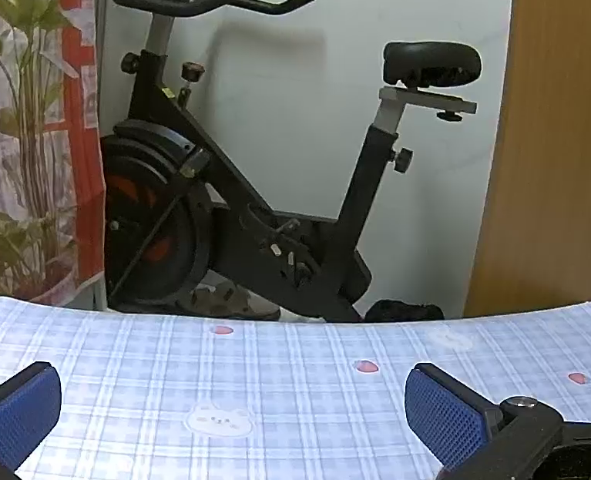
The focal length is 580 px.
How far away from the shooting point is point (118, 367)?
0.595m

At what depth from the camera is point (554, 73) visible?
719 millimetres

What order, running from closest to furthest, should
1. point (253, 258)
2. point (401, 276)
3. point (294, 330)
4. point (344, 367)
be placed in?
point (344, 367) → point (294, 330) → point (253, 258) → point (401, 276)

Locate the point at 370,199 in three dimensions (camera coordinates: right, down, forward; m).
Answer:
(0.161, -0.087, 1.223)

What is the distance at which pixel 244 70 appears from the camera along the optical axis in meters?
1.512

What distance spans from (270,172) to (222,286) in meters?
0.345

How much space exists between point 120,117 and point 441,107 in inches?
34.88

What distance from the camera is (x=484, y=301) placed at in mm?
882

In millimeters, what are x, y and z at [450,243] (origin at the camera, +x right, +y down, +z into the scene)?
(419, 11, 1506)

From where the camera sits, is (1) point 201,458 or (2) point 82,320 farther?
(2) point 82,320

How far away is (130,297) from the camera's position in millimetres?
1530

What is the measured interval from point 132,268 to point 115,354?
2.928 ft

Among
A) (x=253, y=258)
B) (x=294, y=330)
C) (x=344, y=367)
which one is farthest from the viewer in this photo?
(x=253, y=258)

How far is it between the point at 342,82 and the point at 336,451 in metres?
1.108

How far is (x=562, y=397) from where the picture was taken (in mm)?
590

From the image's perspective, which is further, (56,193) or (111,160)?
(111,160)

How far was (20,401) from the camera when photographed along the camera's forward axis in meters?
0.102

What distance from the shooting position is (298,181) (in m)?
1.575

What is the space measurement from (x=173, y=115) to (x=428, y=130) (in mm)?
639

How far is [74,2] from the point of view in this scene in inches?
42.72

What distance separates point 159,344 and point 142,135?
32.23 inches

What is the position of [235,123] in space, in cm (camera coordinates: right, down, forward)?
(-16.6, -32.6, 157.7)

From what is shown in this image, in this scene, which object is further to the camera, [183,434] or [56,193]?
[56,193]
